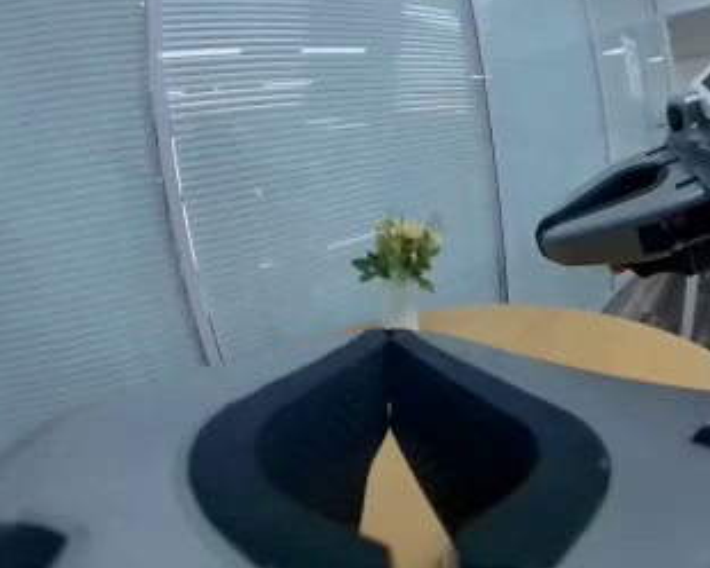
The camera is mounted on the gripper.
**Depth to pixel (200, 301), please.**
The camera is 86.1cm from pixel (200, 301).

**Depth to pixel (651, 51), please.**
The camera is 183.6cm from pixel (651, 51).

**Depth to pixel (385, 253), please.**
The camera is 65.0cm from pixel (385, 253).

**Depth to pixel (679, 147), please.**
The camera is 15.5cm from pixel (679, 147).

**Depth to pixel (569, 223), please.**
The camera is 19.0cm from pixel (569, 223).

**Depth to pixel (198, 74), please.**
The camera is 69.1cm from pixel (198, 74).

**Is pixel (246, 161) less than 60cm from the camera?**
No.

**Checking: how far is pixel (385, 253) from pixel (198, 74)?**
Close to 61.8cm.

